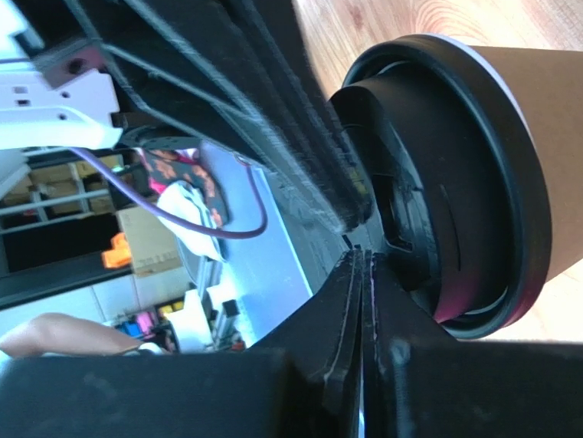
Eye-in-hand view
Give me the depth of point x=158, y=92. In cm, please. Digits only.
15.6

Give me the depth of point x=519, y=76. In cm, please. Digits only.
11.7

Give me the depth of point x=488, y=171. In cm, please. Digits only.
11.1

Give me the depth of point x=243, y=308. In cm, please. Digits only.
86.5

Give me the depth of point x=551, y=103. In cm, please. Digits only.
11.5

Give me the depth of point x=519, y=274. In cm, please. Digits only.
11.2

